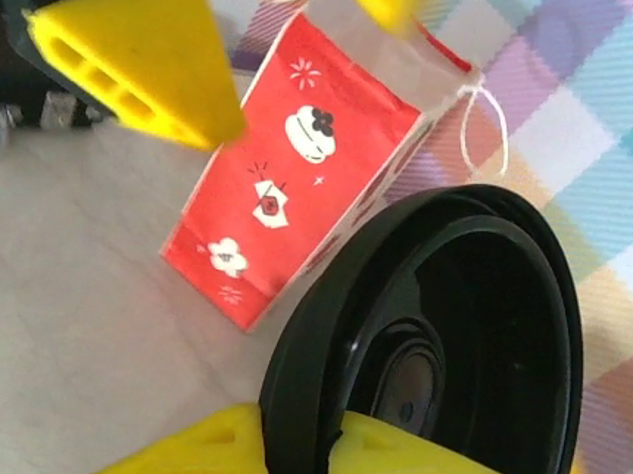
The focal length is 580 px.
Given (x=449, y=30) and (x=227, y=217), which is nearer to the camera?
(x=227, y=217)

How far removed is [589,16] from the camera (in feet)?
1.966

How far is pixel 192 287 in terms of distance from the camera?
1.724 ft

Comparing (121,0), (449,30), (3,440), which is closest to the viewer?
(121,0)

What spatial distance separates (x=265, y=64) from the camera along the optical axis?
398 millimetres

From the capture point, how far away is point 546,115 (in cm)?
63.9

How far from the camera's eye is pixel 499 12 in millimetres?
675

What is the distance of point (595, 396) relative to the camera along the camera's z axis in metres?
0.613

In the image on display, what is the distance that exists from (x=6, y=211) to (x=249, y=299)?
0.719 feet

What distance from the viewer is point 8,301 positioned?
0.428m

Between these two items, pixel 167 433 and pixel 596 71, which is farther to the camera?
pixel 596 71

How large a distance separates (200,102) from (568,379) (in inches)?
4.78

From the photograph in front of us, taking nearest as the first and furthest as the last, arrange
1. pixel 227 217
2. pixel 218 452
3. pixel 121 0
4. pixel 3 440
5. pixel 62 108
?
pixel 218 452 < pixel 121 0 < pixel 3 440 < pixel 227 217 < pixel 62 108

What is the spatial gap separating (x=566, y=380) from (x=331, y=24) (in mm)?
309

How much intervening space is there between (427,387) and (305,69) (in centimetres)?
29.9

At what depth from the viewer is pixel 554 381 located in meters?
0.132

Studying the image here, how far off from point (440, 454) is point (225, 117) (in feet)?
0.412

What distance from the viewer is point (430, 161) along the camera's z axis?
758mm

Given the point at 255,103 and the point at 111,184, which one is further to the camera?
the point at 111,184

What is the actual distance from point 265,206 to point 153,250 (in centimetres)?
14.0

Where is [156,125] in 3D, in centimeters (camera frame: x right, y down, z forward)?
(-4.8, -3.3, 16.9)

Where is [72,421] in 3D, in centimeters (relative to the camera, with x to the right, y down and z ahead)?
(-17.1, 13.0, 39.9)

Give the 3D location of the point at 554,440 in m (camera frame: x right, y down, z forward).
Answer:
(0.053, 0.045, 0.132)
